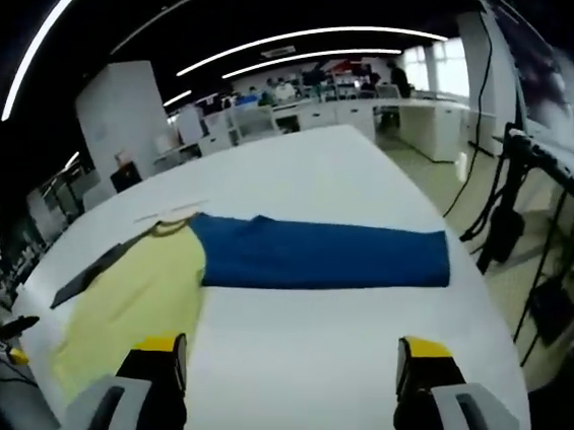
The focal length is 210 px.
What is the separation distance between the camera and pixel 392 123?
3.529 metres

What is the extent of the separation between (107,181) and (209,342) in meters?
3.181

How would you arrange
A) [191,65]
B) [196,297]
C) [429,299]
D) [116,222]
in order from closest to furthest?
[429,299]
[196,297]
[116,222]
[191,65]

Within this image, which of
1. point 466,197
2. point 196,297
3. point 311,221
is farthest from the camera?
point 466,197

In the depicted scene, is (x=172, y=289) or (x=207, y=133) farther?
(x=207, y=133)

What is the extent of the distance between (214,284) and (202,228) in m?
0.142

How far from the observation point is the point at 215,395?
0.135 metres

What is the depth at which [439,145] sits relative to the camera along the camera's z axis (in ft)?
6.702

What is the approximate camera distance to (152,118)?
2.664 meters

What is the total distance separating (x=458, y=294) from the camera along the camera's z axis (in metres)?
0.155

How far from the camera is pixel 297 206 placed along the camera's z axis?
366 millimetres

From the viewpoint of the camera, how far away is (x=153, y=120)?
2.684 meters

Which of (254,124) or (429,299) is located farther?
(254,124)

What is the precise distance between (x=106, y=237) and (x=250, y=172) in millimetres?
538

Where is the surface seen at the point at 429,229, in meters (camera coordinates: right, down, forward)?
(0.189, 0.015, 0.242)

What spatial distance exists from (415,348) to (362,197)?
0.955ft

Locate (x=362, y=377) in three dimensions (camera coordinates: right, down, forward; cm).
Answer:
(6.1, 12.8, 12.7)

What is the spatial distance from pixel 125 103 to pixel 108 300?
3.293 meters

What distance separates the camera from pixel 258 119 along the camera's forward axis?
7.058ft

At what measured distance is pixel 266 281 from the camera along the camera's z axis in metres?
0.234

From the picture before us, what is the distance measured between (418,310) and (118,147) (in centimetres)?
330.4

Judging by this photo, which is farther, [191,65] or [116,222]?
[191,65]

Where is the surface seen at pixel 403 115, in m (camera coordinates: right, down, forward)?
(1.701, -1.525, 2.612)
